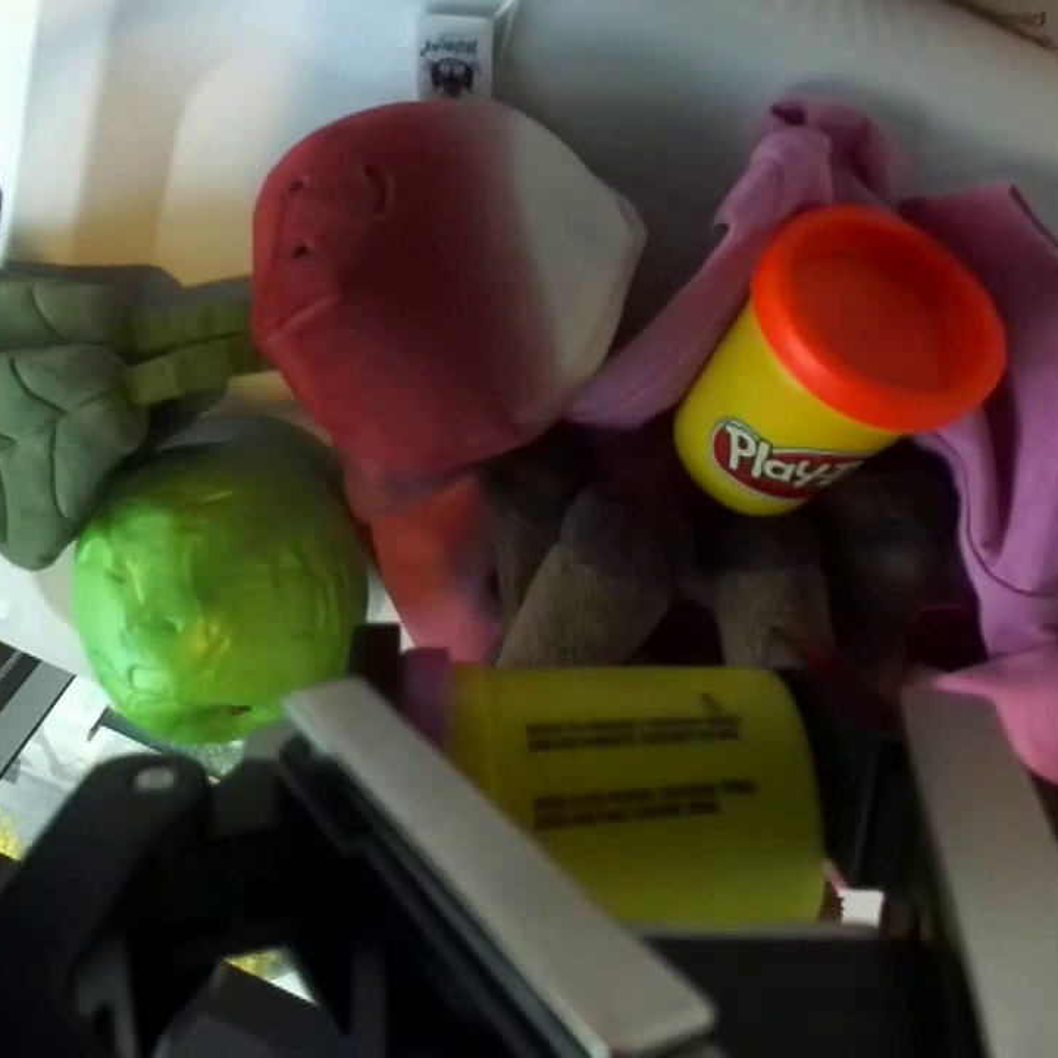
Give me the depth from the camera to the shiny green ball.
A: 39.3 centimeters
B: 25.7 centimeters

B

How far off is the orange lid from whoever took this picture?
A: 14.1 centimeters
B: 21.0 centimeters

B

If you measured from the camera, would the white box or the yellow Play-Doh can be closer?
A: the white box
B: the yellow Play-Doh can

B

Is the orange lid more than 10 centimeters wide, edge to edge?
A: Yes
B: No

B

